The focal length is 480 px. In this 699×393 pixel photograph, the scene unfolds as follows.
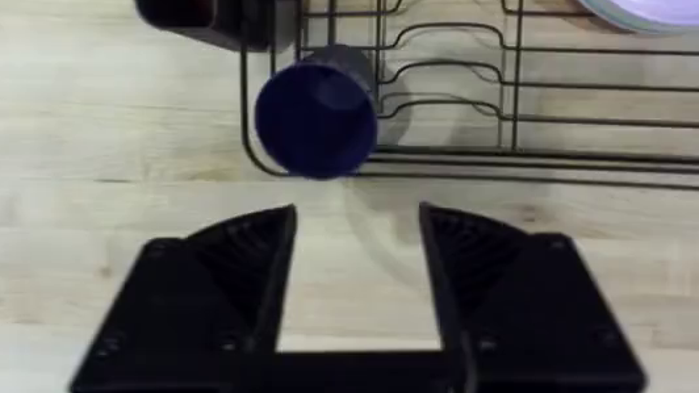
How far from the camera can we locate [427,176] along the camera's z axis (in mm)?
402

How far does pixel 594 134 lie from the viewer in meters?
0.383

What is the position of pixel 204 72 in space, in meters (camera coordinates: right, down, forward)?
(-0.125, -0.107, 0.410)

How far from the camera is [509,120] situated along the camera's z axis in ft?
1.247

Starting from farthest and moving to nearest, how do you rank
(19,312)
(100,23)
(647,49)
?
(19,312) > (100,23) > (647,49)

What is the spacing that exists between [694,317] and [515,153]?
199mm

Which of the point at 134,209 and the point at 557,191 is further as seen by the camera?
the point at 134,209

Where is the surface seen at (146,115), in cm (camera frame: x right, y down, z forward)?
(-17.8, -7.2, 42.0)

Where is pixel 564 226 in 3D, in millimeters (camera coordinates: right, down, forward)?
(177, 25, 397)

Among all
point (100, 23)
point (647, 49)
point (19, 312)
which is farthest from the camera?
point (19, 312)

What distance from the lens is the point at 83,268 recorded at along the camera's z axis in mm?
445

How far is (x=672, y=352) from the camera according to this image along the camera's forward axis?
1.316ft

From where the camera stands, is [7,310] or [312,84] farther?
[7,310]

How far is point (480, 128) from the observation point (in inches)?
15.42

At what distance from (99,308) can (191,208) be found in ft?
0.431

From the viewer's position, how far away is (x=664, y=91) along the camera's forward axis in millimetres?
372

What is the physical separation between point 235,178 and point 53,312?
21.9 cm

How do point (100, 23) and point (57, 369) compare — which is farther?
point (57, 369)

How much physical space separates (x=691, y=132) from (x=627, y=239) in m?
0.098

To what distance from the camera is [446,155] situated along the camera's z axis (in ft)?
1.306

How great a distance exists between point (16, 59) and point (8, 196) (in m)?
0.125

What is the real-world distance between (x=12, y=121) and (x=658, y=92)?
21.75 inches

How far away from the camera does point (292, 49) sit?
401mm
